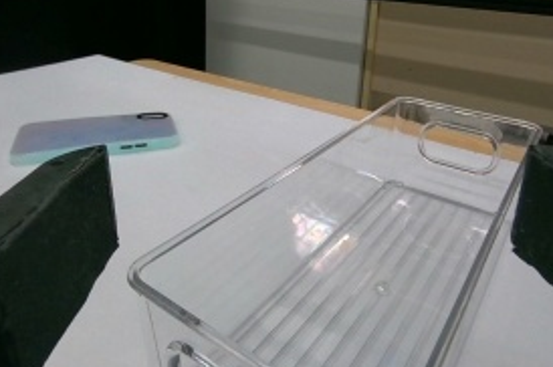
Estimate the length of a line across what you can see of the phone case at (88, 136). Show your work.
Real span ~ 14.2 cm
Edge pixels: (13, 145), (173, 126)
Span in pixels = sqrt((173 - 13)**2 + (145 - 126)**2) = 161 px
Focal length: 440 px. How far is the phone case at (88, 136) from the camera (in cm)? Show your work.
Depth = focal length * real span / span in pixels = 440 * 14.2 / 161 = 38.8 cm
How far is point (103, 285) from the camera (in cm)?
24.1
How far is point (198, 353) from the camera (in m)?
0.13
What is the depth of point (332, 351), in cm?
20.3
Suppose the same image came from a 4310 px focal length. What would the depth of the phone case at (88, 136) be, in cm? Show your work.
Depth = focal length * real span / span in pixels = 4310 * 14.2 / 161 = 380.1 cm
